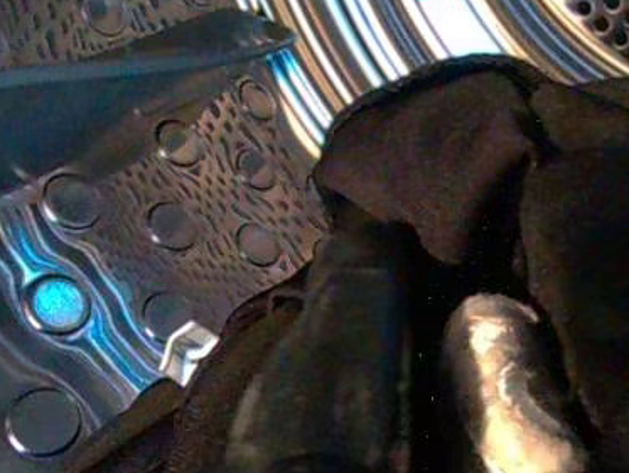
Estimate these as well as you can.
camera range to point column 478, row 168 - 0.083 metres
point column 230, row 260 z distance from camera - 0.335 metres
point column 145, row 262 camera range - 0.303 metres
measured distance point column 145, row 262 to point column 545, row 134 - 0.242 metres
camera depth of point column 366, row 293 - 0.075 metres
point column 125, row 198 to point column 478, row 168 dist - 0.247 metres
camera depth of point column 545, row 134 - 0.085 metres
depth reading for point column 125, row 198 - 0.308 metres
